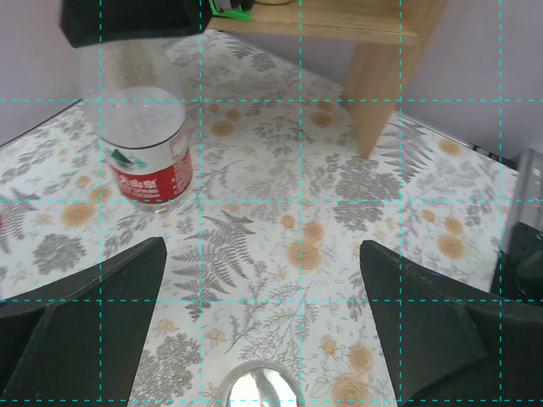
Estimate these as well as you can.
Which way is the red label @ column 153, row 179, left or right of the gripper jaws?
Left
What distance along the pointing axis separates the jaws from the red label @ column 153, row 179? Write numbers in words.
Three inches
